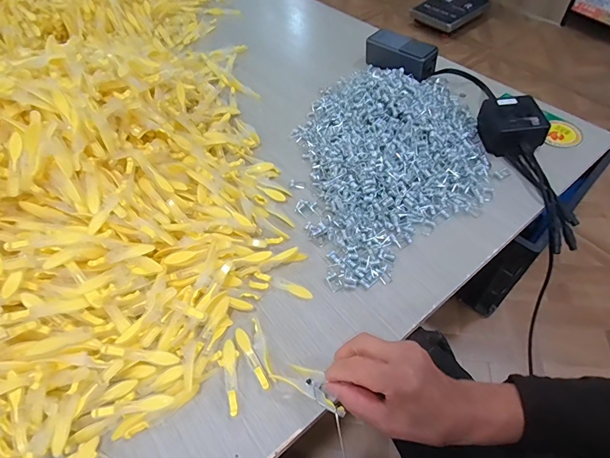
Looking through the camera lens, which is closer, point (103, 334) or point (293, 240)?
point (103, 334)

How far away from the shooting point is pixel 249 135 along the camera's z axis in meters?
0.611

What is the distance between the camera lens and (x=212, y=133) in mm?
587

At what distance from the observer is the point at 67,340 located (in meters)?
0.395

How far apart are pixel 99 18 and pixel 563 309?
4.678ft

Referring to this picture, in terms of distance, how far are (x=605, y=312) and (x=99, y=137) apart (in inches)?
53.84

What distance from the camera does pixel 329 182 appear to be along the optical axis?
0.523m

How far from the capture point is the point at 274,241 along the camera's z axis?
0.491 metres

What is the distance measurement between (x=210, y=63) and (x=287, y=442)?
0.695 meters

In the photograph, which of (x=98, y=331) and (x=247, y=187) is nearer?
(x=98, y=331)

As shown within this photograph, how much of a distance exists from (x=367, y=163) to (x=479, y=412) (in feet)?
1.025

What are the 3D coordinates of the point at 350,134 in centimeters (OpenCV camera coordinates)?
(6.6, -13.7, 53.6)

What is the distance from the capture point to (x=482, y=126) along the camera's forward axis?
554 millimetres

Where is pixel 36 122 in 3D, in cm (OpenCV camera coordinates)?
(-32.4, -12.9, 45.6)

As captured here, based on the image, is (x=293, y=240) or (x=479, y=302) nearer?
(x=293, y=240)

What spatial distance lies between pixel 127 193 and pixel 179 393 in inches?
9.72

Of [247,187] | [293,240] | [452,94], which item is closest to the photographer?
[293,240]

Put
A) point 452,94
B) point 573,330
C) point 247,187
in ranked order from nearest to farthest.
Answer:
point 247,187 → point 452,94 → point 573,330

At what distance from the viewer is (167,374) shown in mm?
398

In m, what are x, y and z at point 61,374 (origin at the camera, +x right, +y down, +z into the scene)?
(-0.245, 0.146, 0.383)

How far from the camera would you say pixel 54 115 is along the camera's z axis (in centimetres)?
48.4

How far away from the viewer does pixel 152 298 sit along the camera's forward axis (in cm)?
40.5

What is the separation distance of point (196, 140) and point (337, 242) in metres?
0.272
